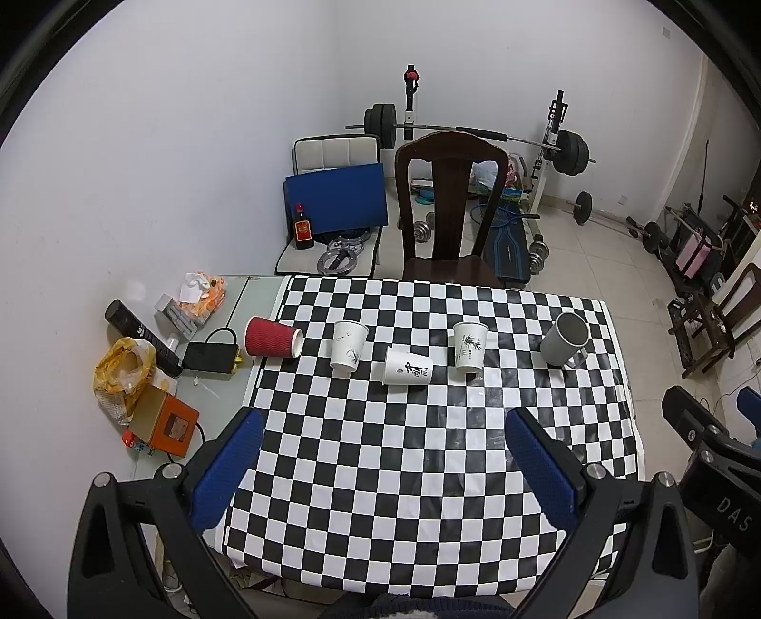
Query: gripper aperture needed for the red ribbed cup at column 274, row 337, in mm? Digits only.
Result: 72
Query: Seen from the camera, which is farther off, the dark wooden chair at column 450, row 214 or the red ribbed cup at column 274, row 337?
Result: dark wooden chair
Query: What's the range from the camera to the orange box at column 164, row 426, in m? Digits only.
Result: 0.421
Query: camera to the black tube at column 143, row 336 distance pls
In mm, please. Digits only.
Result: 455
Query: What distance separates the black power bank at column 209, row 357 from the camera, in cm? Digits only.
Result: 59.0
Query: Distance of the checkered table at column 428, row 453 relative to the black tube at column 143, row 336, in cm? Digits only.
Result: 61.4
